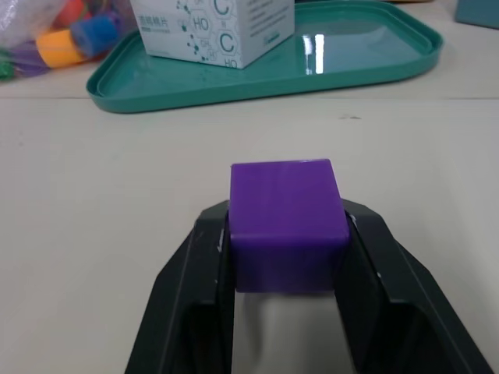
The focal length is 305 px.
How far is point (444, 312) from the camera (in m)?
0.059
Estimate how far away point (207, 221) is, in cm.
7.3
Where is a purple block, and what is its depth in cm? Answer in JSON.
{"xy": [288, 221], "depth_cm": 7.4}
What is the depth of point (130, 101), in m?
0.210
